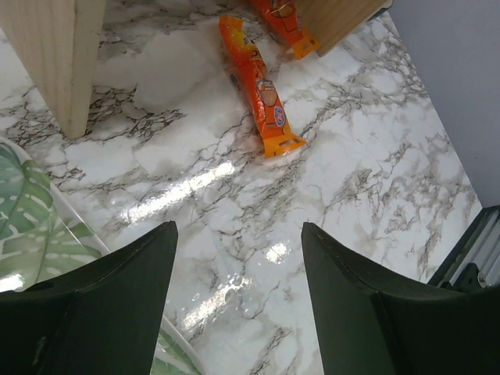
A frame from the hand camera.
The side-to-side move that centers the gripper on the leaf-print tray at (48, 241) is 15.7 cm to the left.
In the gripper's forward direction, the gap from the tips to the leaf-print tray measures 4.4 cm.
